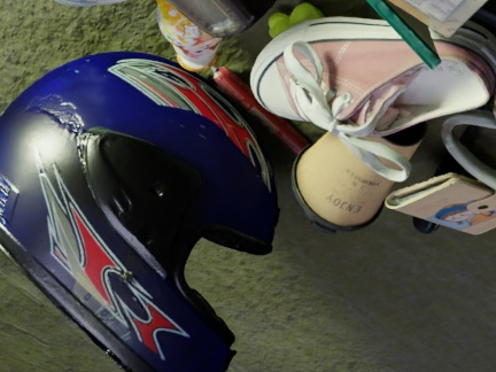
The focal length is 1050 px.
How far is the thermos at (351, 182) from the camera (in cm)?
93.3
